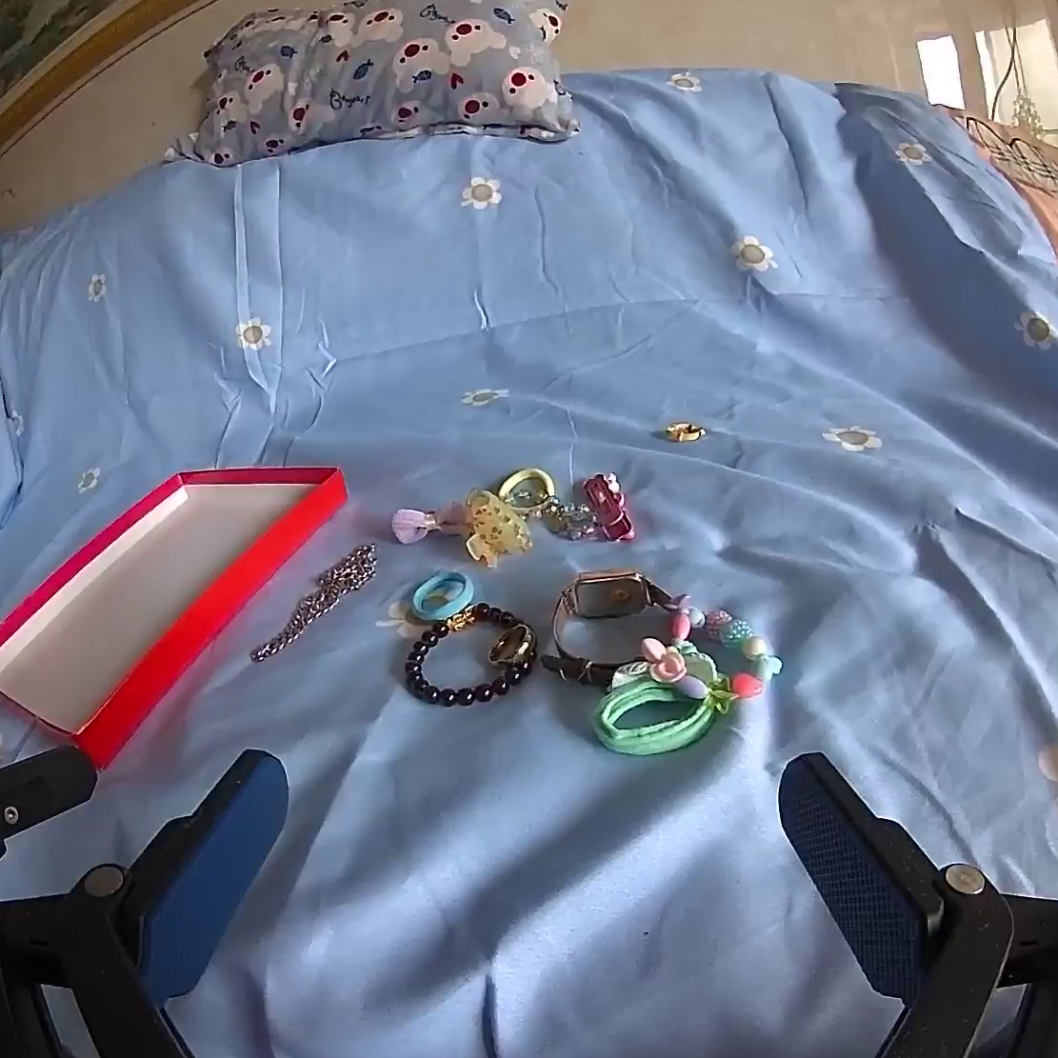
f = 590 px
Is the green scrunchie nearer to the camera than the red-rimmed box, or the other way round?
green scrunchie
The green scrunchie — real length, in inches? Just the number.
1.7
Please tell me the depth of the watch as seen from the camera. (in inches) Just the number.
10.8
